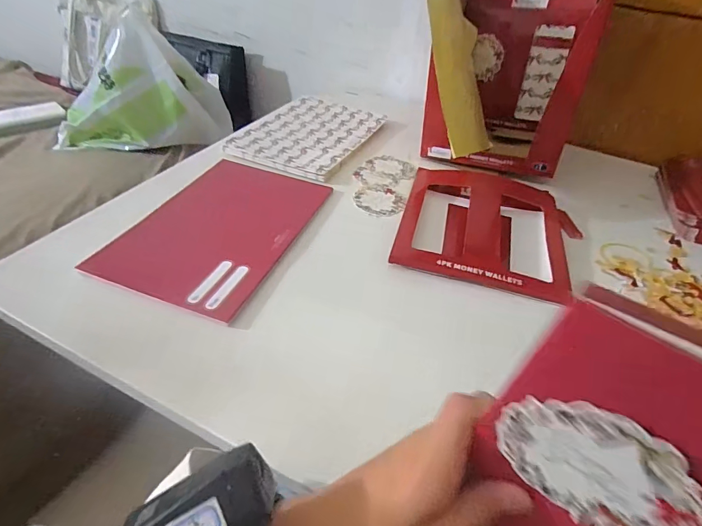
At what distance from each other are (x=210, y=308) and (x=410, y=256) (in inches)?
8.47

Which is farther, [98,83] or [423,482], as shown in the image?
[98,83]

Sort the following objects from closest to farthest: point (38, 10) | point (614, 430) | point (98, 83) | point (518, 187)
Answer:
point (614, 430)
point (518, 187)
point (98, 83)
point (38, 10)

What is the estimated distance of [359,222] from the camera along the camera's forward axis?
19.55 inches

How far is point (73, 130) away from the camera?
0.788 meters

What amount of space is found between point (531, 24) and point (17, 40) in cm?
141.8

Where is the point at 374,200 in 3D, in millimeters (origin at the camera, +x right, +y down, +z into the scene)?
(32, -86, 540)

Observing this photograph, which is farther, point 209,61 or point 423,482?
point 209,61

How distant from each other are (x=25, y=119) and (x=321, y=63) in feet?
2.131

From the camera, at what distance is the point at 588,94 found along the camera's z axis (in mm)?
693

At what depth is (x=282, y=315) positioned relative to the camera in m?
0.388

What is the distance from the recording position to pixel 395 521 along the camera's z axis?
184 millimetres

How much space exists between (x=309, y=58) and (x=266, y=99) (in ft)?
0.464

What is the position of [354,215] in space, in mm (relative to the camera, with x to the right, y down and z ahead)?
(4, -61, 509)

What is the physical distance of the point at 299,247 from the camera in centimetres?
45.1

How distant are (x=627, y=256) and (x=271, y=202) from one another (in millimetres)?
454

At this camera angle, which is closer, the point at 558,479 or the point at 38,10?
the point at 558,479

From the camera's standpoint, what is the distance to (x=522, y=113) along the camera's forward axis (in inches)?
27.99

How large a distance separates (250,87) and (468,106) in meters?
0.586

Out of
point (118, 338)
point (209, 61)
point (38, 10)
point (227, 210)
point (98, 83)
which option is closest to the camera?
point (118, 338)

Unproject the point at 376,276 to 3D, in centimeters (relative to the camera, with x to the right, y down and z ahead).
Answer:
(2.8, 1.5, 43.0)

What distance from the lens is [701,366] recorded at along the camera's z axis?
11.8cm

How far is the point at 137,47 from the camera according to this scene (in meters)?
0.711
